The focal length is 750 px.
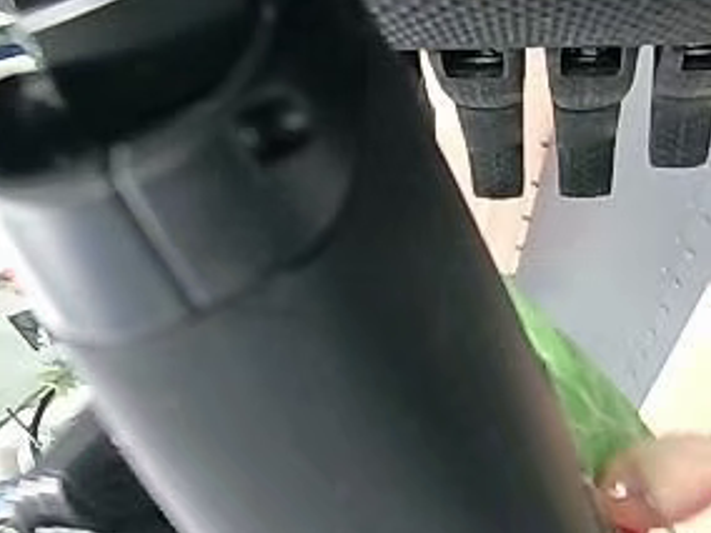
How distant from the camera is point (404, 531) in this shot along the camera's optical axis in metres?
0.076

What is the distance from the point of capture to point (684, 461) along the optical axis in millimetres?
146

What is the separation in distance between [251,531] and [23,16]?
0.161ft

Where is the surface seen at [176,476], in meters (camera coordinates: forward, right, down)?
(0.075, -0.016, 0.020)

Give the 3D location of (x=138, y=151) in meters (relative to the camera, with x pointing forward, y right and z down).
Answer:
(0.062, -0.016, -0.009)

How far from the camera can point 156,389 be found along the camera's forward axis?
7.0 centimetres

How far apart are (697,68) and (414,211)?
7.1 cm

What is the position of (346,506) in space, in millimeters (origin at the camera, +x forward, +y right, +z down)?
(74, -1, 23)

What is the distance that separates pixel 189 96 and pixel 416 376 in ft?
0.101

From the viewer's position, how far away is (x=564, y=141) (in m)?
0.152

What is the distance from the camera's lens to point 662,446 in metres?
0.151

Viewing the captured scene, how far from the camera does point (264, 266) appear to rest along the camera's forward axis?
0.065 m

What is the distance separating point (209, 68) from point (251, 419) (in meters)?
0.030

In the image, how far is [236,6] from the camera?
6.1 cm

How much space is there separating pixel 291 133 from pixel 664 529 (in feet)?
0.407

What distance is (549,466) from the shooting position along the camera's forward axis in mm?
78

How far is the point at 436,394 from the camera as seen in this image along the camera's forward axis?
0.071 m
